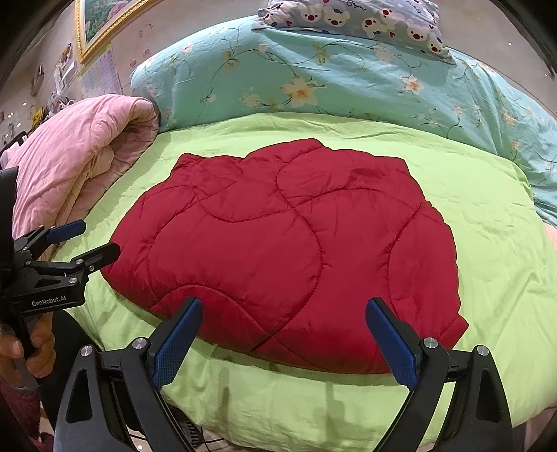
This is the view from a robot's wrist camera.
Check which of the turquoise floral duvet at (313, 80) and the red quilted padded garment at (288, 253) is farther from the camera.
turquoise floral duvet
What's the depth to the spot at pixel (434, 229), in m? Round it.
0.19
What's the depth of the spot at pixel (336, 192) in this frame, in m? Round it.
0.23
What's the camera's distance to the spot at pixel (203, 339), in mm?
231
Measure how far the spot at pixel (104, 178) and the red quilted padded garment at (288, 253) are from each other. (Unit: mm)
710
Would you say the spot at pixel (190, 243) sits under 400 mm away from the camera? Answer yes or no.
yes
